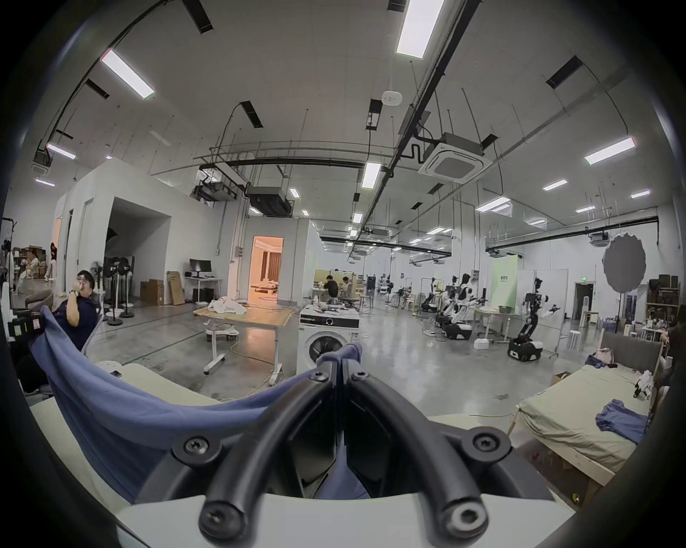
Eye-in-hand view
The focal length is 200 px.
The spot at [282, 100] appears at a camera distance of 12 feet.
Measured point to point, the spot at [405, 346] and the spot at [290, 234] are 17 feet apart.
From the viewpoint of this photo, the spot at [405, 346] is 12 feet away.
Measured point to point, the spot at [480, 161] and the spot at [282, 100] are 15 feet apart.
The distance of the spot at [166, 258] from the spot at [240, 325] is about 14 feet.
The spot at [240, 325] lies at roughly 6 feet from the camera.
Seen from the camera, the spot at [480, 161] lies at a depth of 8 feet.
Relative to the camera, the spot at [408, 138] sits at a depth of 9 feet.
